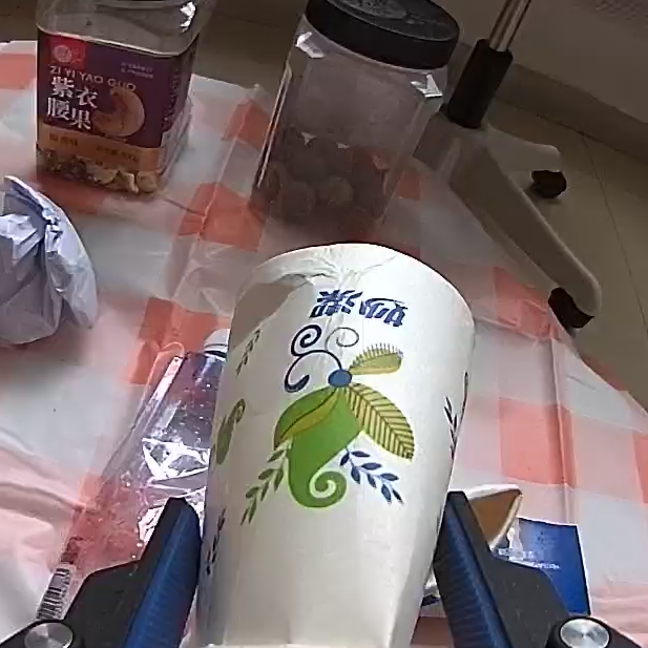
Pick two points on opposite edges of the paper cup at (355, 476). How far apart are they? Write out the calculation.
Physical size ≈ 4.2 cm
Endpoints: (212, 452), (448, 493)
Apparent size = sqrt((448 - 212)^2 + (493 - 452)^2) = 240 px
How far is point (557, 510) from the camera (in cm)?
35.0
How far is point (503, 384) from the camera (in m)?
0.396
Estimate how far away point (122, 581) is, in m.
0.090
